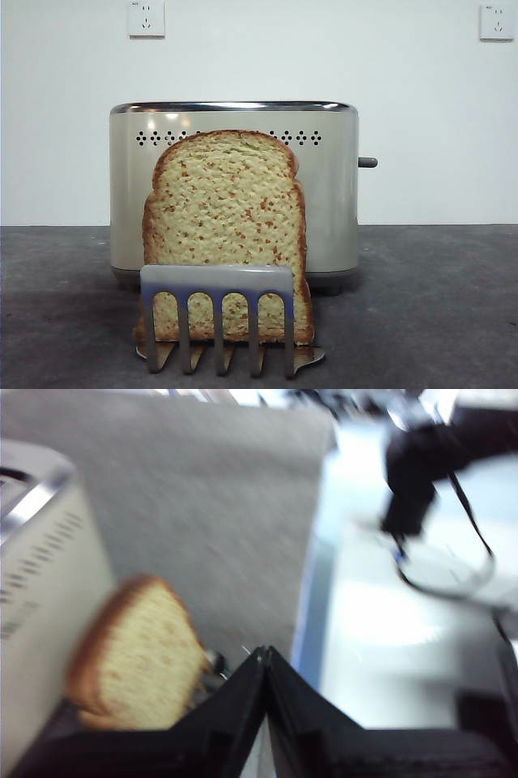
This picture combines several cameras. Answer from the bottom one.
left or right for the toaster @ (44, 591)
[1] right
[2] left
[2] left
Determine if the end effector, advanced 60 mm along its pointing direction, would still be short of the toaster @ (44, 591).
[1] No
[2] Yes
[2] Yes
